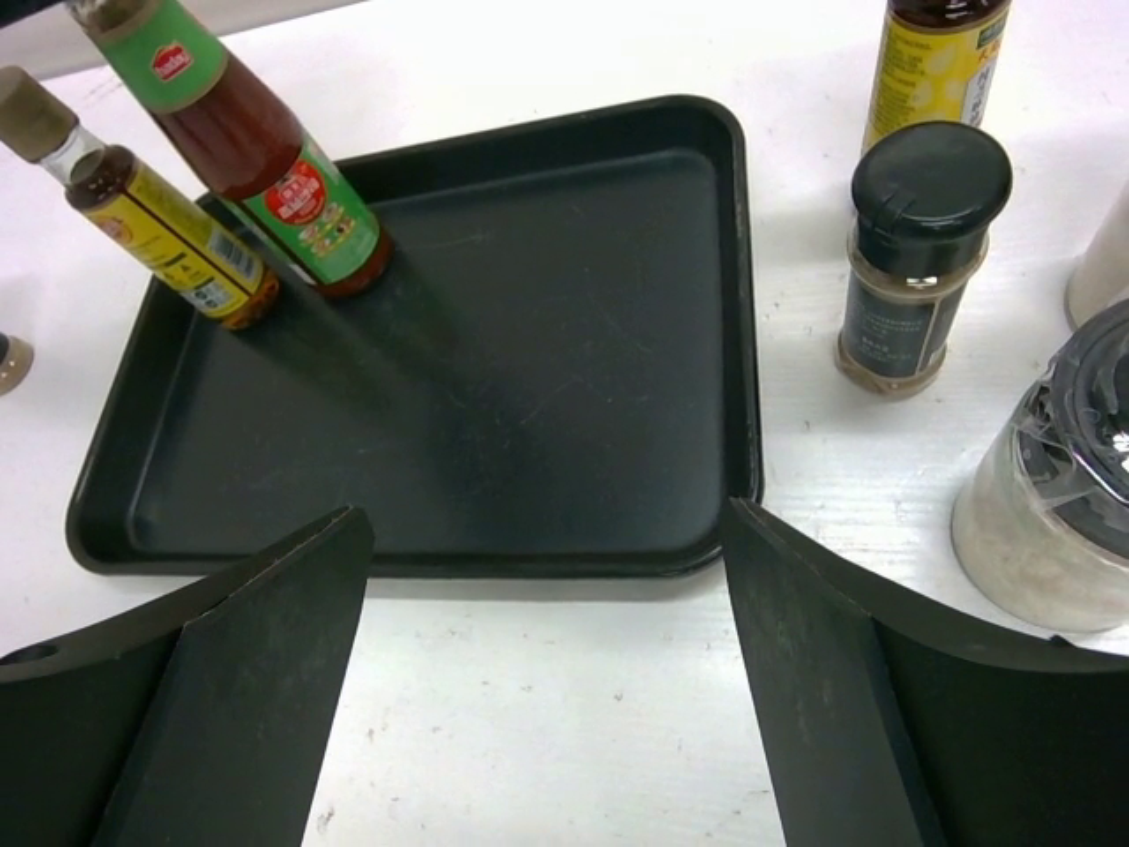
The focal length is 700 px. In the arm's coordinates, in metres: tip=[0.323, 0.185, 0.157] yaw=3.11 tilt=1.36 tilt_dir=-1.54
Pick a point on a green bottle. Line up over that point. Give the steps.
Green bottle: pixel (291, 186)
Where the gripper would land: (665, 636)
Offset right in the image ~ -0.139 m
Offset up in the image ~ 0.194 m
Image right, in the arm's axes = (cos(yaw), sin(yaw)) = (cos(3.11), sin(3.11)) = (-1.000, 0.032)
Image up, in the arm's axes = (-sin(yaw), cos(yaw)) = (-0.032, -1.000)
Move = offset right * image right + offset up * image up = -0.139 * (-1.000, 0.032) + 0.194 * (-0.032, -1.000) = (0.133, -0.198) m
Goal = tip + move = (0.323, 0.185) + (0.133, -0.198) = (0.456, -0.013) m
Distance to move = sqrt(0.133**2 + (-0.198)**2) = 0.239 m
Lined up before the move (within 0.02 m)? 0.239 >= 0.02, so no
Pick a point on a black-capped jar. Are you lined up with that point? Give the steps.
Black-capped jar: pixel (921, 247)
Where the gripper would land: (665, 636)
Offset right in the image ~ 0.099 m
Offset up in the image ~ 0.084 m
Image right, in the arm's axes = (cos(yaw), sin(yaw)) = (cos(3.11), sin(3.11)) = (-1.000, 0.032)
Image up, in the arm's axes = (-sin(yaw), cos(yaw)) = (-0.032, -1.000)
Move = offset right * image right + offset up * image up = 0.099 * (-1.000, 0.032) + 0.084 * (-0.032, -1.000) = (-0.102, -0.081) m
Goal = tip + move = (0.323, 0.185) + (-0.102, -0.081) = (0.221, 0.104) m
Distance to move = sqrt((-0.102)**2 + (-0.081)**2) = 0.130 m
Lined up (within 0.02 m)? 0.130 >= 0.02, so no
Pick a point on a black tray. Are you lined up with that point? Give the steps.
Black tray: pixel (531, 353)
Where the gripper would land: (665, 636)
Offset right in the image ~ -0.052 m
Offset up in the image ~ 0.135 m
Image right, in the arm's axes = (cos(yaw), sin(yaw)) = (cos(3.11), sin(3.11)) = (-1.000, 0.032)
Image up, in the arm's axes = (-sin(yaw), cos(yaw)) = (-0.032, -1.000)
Move = offset right * image right + offset up * image up = -0.052 * (-1.000, 0.032) + 0.135 * (-0.032, -1.000) = (0.048, -0.137) m
Goal = tip + move = (0.323, 0.185) + (0.048, -0.137) = (0.371, 0.048) m
Distance to move = sqrt(0.048**2 + (-0.137)**2) = 0.145 m
Lined up (within 0.02 m)? 0.145 >= 0.02, so no
